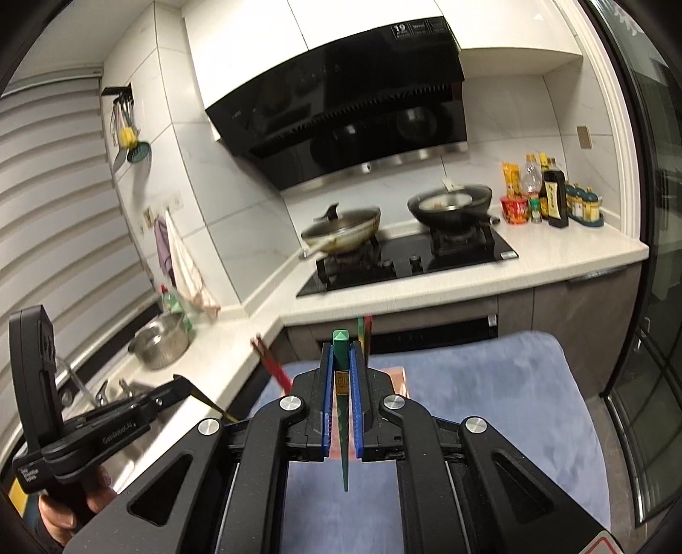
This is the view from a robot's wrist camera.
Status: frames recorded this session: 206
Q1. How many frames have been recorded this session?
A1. 206 frames

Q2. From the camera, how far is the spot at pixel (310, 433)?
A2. I'd estimate 2.6 in.

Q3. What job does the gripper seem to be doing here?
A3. Moving a thin green stick at a pink holder

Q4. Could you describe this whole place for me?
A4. This is a kitchen with white wall tiles, pale countertops, and a large black range hood above a black stove. Bottles and jars stand on the counter to the right, while a sink and a metal pot are on the left. In front, a black gripper reaches over a surface covered in blue-grey cloth.

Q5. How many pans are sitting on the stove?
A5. There are two pans on the stove.

